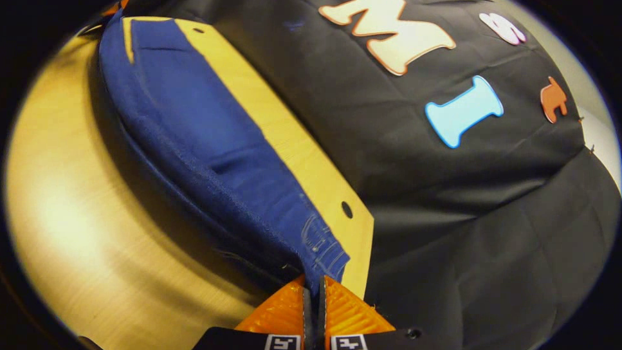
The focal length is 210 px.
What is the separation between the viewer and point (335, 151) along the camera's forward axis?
2.305 feet

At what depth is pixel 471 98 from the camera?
1.579ft

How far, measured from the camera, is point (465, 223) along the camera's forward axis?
2.268 ft

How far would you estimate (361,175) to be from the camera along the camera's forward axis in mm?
717

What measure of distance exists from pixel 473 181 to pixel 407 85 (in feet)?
1.55

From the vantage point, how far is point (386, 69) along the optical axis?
52.4cm

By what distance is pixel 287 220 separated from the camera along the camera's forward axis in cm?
35.0

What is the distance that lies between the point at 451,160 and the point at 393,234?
44.2cm

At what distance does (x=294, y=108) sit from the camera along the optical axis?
672mm

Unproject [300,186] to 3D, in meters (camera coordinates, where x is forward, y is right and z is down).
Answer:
(0.437, -0.023, 0.027)

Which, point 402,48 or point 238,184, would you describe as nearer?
point 238,184

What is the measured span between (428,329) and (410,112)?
0.86 meters

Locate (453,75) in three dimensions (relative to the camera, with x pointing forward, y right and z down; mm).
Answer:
(472, 451, -378)

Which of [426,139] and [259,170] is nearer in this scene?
[259,170]

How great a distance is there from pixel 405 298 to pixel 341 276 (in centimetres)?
54.1

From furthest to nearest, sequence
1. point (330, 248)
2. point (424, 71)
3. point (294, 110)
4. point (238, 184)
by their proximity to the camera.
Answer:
point (294, 110)
point (424, 71)
point (330, 248)
point (238, 184)

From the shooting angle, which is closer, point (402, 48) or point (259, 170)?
point (259, 170)

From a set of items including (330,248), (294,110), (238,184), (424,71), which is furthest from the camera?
(294,110)

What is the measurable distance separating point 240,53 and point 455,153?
2.885 feet

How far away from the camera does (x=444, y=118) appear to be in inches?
21.21

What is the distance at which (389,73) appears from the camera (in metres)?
0.53

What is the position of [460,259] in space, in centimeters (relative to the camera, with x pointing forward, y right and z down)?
(59.5, 59.7, 36.9)

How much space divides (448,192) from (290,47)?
812 millimetres
